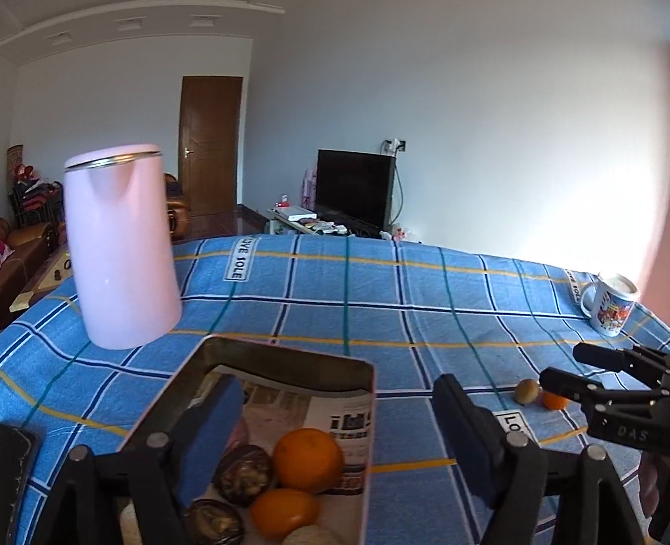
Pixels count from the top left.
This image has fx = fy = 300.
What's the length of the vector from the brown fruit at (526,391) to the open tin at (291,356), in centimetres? 23.2 centimetres
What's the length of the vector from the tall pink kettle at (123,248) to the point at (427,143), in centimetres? 162.1 centimetres
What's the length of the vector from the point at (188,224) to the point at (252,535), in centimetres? 335.7 centimetres
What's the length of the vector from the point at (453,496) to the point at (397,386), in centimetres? 12.3 centimetres
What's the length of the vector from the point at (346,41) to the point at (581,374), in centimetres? 254.1 centimetres
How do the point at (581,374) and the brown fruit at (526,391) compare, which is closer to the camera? the brown fruit at (526,391)
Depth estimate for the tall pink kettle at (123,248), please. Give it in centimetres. 24.9 centimetres
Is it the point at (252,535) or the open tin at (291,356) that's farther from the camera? the open tin at (291,356)
